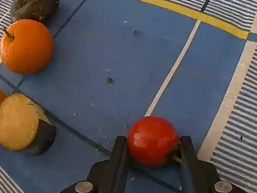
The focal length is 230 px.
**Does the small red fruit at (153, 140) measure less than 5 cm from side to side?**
Yes

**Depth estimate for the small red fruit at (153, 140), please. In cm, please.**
10.6

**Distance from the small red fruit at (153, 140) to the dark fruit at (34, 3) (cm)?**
13.4

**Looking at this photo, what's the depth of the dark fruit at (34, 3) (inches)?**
6.0

